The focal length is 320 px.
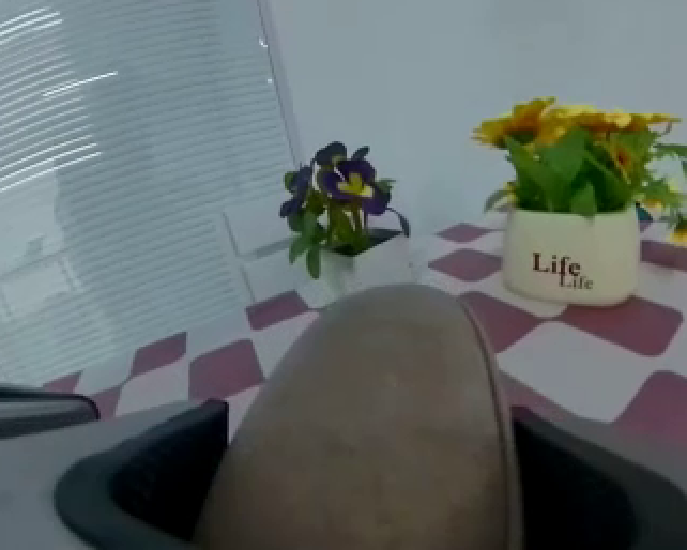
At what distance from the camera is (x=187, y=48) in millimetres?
588

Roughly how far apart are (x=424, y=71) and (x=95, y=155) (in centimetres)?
73.2

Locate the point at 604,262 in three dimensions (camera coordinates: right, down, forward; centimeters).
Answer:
(19.2, -0.7, 19.7)

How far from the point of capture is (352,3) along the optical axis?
668 millimetres

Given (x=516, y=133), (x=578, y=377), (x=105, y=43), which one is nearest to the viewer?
(x=578, y=377)

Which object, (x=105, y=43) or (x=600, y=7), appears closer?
(x=600, y=7)

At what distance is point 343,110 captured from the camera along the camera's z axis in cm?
75.7

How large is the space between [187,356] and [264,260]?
454mm

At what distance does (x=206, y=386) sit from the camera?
0.256 metres

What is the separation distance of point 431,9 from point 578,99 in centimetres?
35.6

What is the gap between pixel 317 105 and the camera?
73.0 centimetres

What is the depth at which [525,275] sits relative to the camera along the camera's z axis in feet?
0.811

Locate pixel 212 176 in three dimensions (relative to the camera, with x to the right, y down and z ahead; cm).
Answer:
(-30.2, -22.2, 69.8)

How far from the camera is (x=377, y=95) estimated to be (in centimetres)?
74.0

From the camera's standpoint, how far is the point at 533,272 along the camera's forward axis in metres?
0.238

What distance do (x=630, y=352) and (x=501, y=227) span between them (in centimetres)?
28.5

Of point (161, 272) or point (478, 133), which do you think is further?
point (161, 272)

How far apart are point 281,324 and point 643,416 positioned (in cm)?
30.0

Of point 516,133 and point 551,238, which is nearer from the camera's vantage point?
point 551,238

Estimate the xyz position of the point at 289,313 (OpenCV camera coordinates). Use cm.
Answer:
(-5.7, 4.2, 34.5)

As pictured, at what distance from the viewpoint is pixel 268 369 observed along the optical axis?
0.858ft

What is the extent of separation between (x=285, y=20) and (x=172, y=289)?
695mm

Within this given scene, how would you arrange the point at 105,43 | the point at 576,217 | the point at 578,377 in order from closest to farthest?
the point at 578,377
the point at 576,217
the point at 105,43
